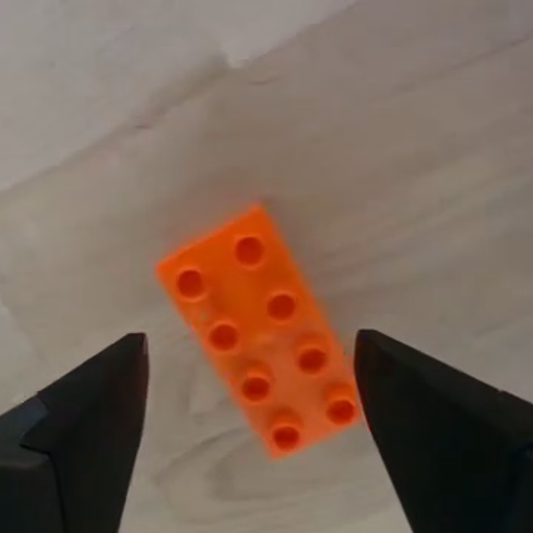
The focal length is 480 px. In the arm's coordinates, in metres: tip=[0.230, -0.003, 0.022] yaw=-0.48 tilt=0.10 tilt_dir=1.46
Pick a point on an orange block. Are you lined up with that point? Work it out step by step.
Orange block: pixel (233, 280)
Spot straight below the gripper: (247, 336)
Offset right in the picture: about -0.004 m
Offset up in the picture: about 0.014 m
Picture right, in the arm's axes = (cos(yaw), sin(yaw)) = (cos(-0.48), sin(-0.48)) = (0.887, -0.462)
Picture up, in the arm's axes = (-sin(yaw), cos(yaw)) = (0.462, 0.887)
Move = offset right * picture right + offset up * picture up = -0.004 * (0.887, -0.462) + 0.014 * (0.462, 0.887) = (0.003, 0.014) m
Target = tip + move = (0.230, -0.003) + (0.003, 0.014) = (0.233, 0.011) m
Length of the move = sqrt(0.003^2 + 0.014^2) = 0.014 m
Lined up (within 0.02 m)? 0.014 < 0.02, so yes
